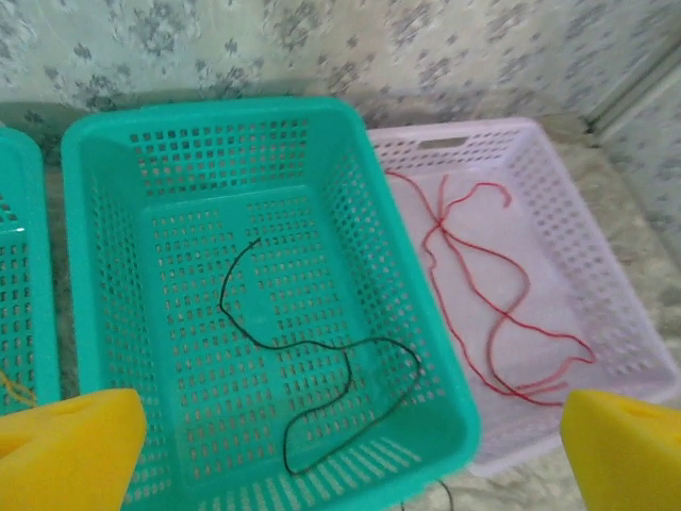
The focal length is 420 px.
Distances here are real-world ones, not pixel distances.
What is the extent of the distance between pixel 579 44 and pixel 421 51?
0.23m

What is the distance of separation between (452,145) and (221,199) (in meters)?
0.28

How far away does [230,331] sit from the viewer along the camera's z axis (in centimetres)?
40.0

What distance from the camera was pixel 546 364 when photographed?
46.5 centimetres

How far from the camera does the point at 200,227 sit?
0.44 m

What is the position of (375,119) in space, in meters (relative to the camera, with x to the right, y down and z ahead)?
(0.037, -0.171, 0.523)

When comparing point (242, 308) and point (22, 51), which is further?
point (242, 308)

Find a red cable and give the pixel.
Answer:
[479,287]

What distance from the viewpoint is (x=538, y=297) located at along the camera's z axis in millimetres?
499

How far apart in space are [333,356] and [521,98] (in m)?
0.45

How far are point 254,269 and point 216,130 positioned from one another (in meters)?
0.14

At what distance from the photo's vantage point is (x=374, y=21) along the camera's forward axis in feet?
1.27

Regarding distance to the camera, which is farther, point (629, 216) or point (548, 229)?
point (629, 216)

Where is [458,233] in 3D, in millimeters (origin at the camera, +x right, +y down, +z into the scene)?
(137, -28, 511)

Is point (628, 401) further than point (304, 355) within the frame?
No

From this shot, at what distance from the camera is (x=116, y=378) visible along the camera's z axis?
0.29m

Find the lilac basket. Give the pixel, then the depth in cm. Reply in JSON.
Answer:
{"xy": [617, 277], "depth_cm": 44.0}

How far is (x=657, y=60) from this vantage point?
0.59 metres

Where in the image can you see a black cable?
(334, 348)

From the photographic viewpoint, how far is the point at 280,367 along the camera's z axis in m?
0.40
